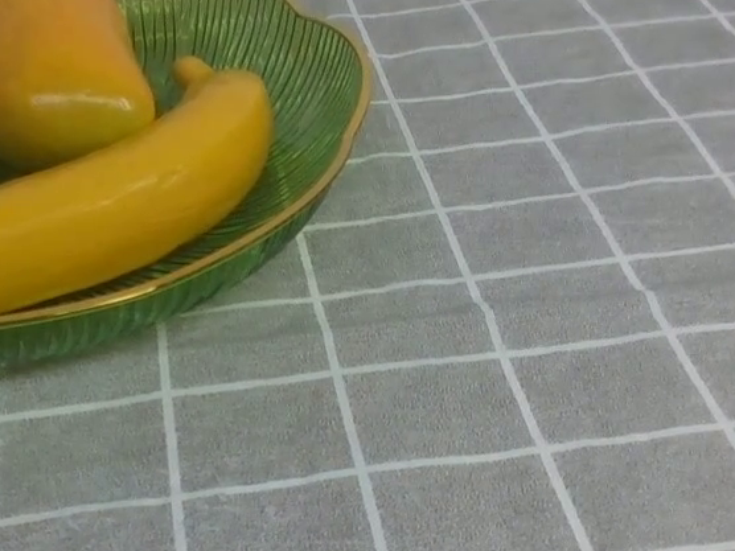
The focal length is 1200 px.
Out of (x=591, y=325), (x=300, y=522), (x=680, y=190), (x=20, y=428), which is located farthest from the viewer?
(x=680, y=190)

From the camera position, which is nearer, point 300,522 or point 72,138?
point 300,522

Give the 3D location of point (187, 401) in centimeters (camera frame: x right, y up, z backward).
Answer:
(-5.0, -3.5, -33.0)

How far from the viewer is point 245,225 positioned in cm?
39.1

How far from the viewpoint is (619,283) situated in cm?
37.1

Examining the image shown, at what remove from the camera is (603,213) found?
0.403 meters

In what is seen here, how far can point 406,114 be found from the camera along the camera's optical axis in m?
0.460

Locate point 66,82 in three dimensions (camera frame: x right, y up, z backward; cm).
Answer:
(-9.5, 6.1, -37.8)

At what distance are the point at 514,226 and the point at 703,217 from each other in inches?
2.37

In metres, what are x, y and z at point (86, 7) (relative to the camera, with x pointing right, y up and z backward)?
(-0.095, 0.091, -0.409)

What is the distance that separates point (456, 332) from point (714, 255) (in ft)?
0.289

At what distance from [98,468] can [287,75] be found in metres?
0.188

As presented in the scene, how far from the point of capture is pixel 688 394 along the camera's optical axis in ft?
1.086

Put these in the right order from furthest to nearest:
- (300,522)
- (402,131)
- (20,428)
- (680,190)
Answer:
(402,131) > (680,190) > (20,428) > (300,522)

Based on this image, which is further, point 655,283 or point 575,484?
point 655,283

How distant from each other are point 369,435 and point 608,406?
0.213ft

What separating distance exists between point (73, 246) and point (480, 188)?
0.145 m

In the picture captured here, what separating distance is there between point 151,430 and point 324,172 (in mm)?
94

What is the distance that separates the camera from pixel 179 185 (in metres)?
0.359

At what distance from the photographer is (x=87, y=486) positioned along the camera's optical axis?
303mm

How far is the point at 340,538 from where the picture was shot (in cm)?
28.8

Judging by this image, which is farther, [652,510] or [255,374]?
[255,374]

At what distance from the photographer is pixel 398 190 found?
16.38 inches
